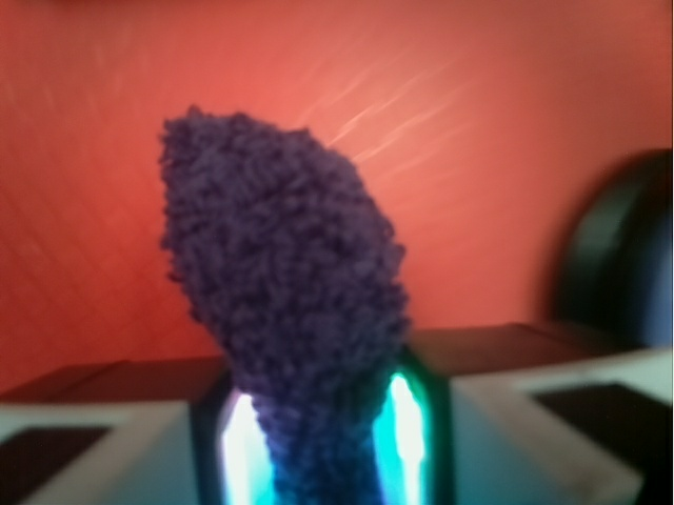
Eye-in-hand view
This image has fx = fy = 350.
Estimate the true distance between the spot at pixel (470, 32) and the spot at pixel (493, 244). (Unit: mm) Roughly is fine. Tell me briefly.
Best guess: 69 mm.

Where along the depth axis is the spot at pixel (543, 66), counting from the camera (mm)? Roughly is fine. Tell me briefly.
It's about 109 mm away.

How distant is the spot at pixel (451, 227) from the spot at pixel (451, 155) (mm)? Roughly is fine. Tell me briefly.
Close to 24 mm.

